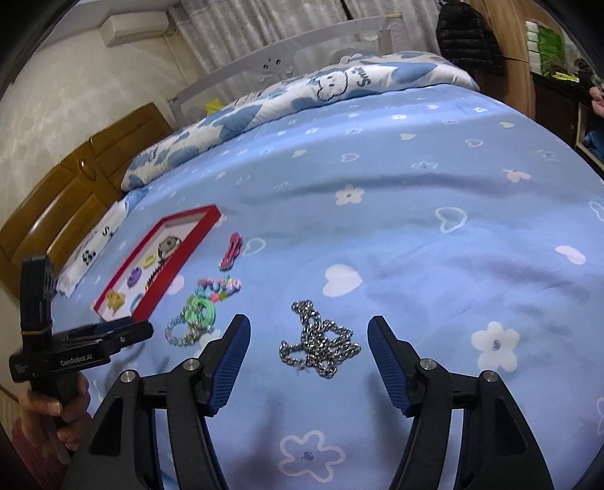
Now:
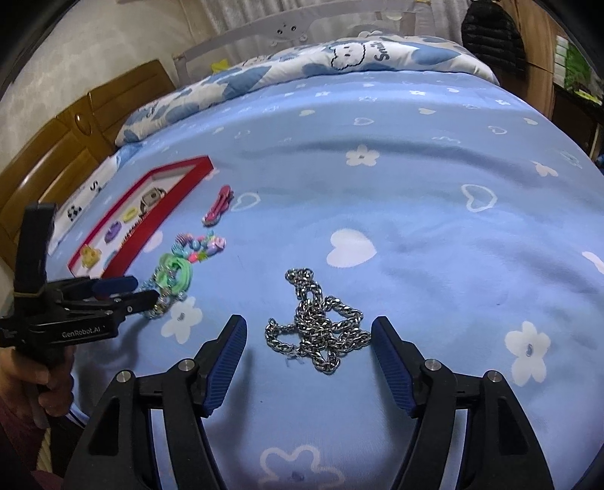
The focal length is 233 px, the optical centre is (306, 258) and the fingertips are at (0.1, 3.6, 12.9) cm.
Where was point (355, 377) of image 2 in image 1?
[349, 380]
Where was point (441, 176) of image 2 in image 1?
[418, 204]
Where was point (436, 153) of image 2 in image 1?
[414, 181]
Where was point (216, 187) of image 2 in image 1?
[226, 234]
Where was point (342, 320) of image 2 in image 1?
[337, 337]
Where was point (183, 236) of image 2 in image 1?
[204, 280]
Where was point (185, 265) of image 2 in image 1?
[209, 304]
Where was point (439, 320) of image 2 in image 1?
[413, 330]
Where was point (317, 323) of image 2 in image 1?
[318, 341]
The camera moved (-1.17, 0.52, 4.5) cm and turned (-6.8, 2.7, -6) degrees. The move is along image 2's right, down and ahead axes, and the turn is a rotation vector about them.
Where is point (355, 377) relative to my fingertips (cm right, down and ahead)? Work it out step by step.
Same point in image 1: (349, 380)
Lens distortion: large, but it has little effect on this depth
Without the rotation = (349, 380) rotated by (6.8, -2.7, 6) degrees = (325, 349)
Parallax in x = 325 − 355 = -30 px
Pixels from centre = 325 − 306 = 19 px
Depth = (focal length × move right − pixels from centre × move ahead) / parallax = (233 × (-1.17) − 19 × 4.5) / (-30) = (-272.61 − 85.5) / (-30) = -358.11 / (-30) = 11.9 cm
Right of the camera ≈ 2.8 cm
Down from the camera ≈ 6.8 cm
Offset = (right, down, depth) − fingertips = (2.8, 6.8, 11.9) − (0.1, 3.6, 12.9) = (2.7, 3.2, -1.0) cm
Would the fingertips close on that exact spot? no
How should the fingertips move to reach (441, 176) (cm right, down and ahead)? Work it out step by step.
Same point in image 1: (418, 204)
Lens distortion: too large to triangulate
Depth ≈ 20.3 cm
Right of the camera ≈ 14.1 cm
Down from the camera ≈ -8.6 cm
Offset = (right, down, depth) − fingertips = (14.1, -8.6, 20.3) − (0.1, 3.6, 12.9) = (14.0, -12.2, 7.4) cm
Would the fingertips close on that exact spot? no
